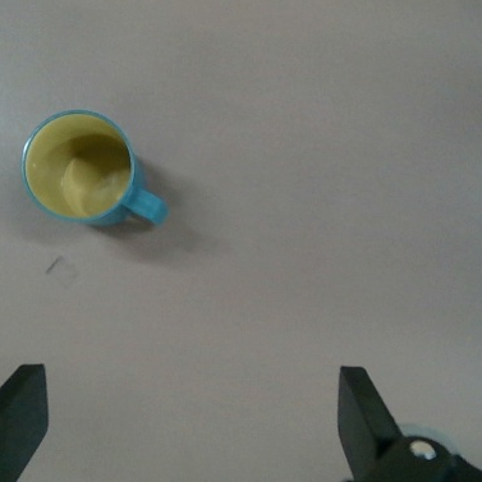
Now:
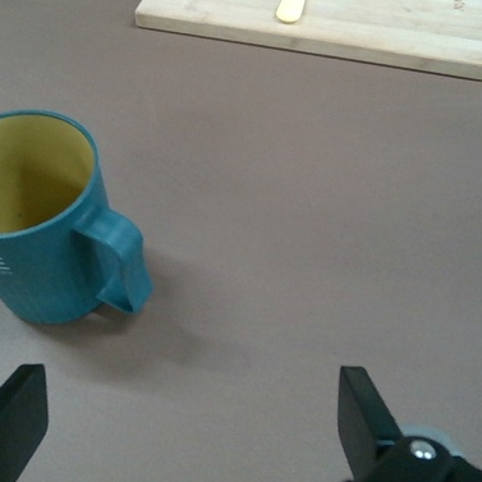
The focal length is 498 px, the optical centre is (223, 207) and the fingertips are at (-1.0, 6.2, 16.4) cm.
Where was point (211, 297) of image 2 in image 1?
[207, 205]
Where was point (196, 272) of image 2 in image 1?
[196, 186]
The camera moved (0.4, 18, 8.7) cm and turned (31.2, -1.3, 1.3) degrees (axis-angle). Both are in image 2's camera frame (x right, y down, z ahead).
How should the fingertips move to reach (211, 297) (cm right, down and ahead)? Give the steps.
In image 1: (207, 205)
Lens distortion: small
Corrected for the turn = (207, 205) rotated by (-31.2, 1.3, -1.3) degrees = (220, 506)
Disparity in y = 506 - 297 = 209 px
Pixels from centre = 506 - 207 = 299 px
Depth = (focal length * move down - pixels from centre * move ahead) / disparity = (498 * 18 - 299 * 8.7) / 209 = (8964 - 2601.3) / 209 = 6362.7 / 209 = 30.4 cm
Right of the camera = (x - centre x) * depth / focal length = (211 - 223) * 30.4 / 498 = -0.7 cm
Down from the camera = (y - centre y) * depth / focal length = (297 - 207) * 30.4 / 498 = 5.5 cm
From the fingertips = (right, down, depth) - fingertips = (-0.7, 5.5, 30.4) - (-1.0, 6.2, 16.4) = (0.3, -0.7, 14.0) cm
Would the fingertips close on that exact spot? no
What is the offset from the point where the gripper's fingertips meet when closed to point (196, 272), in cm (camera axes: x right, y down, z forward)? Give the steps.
In image 1: (196, 186)
Lens distortion: small
Corrected for the turn = (196, 186) rotated by (-31.2, 1.3, -1.3) degrees = (208, 481)
Disparity in y = 481 - 272 = 209 px
Pixels from centre = 481 - 207 = 274 px
Depth = (focal length * move down - pixels from centre * move ahead) / disparity = (498 * 18 - 274 * 8.7) / 209 = (8964 - 2383.8) / 209 = 6580.2 / 209 = 31.5 cm
Right of the camera = (x - centre x) * depth / focal length = (196 - 223) * 31.5 / 498 = -1.7 cm
Down from the camera = (y - centre y) * depth / focal length = (272 - 207) * 31.5 / 498 = 4.1 cm
From the fingertips = (right, down, depth) - fingertips = (-1.7, 4.1, 31.5) - (-1.0, 6.2, 16.4) = (-0.7, -2.1, 15.1) cm
Would the fingertips close on that exact spot? no
